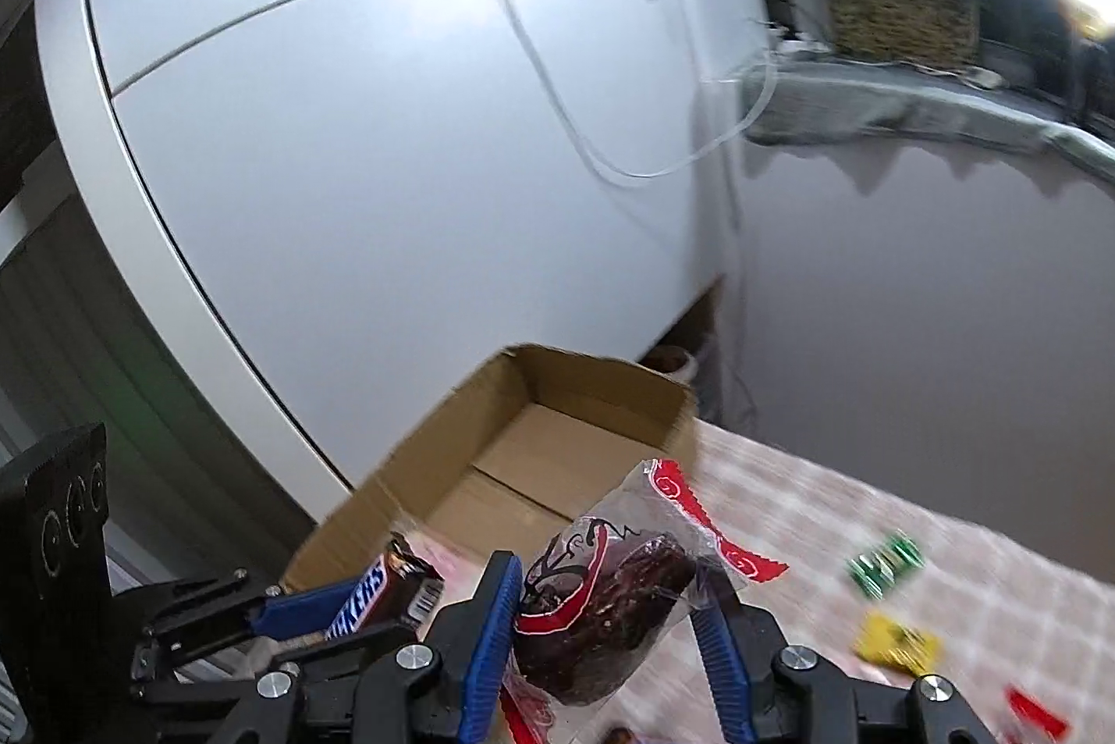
<question>Which horizontal direction in the image must a gripper holding the yellow packet @ (893, 646) go to deliver it to the dark red snack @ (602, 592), left or right? Answer in JSON.</question>
<answer>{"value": "left"}</answer>
<question>To push the dark red snack closer to the yellow packet @ (893, 646), which way in the camera image should the gripper shove it, right or left? Answer in JSON.</question>
<answer>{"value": "right"}</answer>
<question>Suppose a leash fixed at the camera lets a toy go as far as the yellow packet @ (893, 646) at most. Could the toy get to the dark red snack? Answer in JSON.</question>
<answer>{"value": "yes"}</answer>
<question>Suppose a cable pulls the dark red snack and the yellow packet @ (893, 646) toward the lens at the same speed. Does the yellow packet @ (893, 646) arrive first? Answer in JSON.</question>
<answer>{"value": "no"}</answer>
